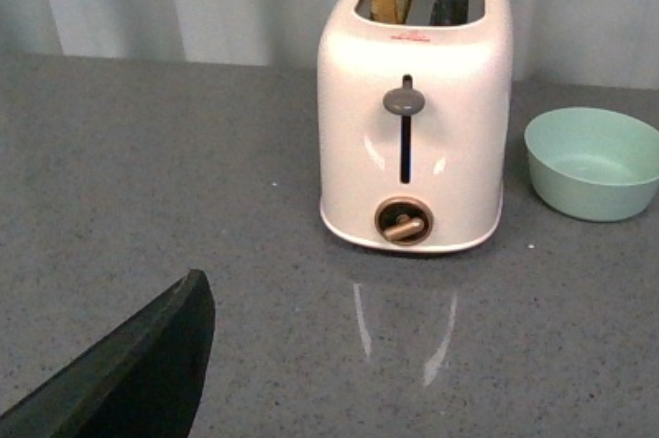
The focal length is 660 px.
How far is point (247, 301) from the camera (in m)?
0.434
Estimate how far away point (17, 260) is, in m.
0.464
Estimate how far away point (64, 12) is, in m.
0.730
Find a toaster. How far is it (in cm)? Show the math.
Location: (413, 94)
Endpoints: (317, 104), (508, 104)
Span in pixels = 508 - 317 = 191 px
True span ~ 12.1 cm
Distance from the camera = focal length * true span / span in pixels = 660 * 12.1 / 191 = 41.8 cm
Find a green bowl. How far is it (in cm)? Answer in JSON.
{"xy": [599, 163], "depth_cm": 58.4}
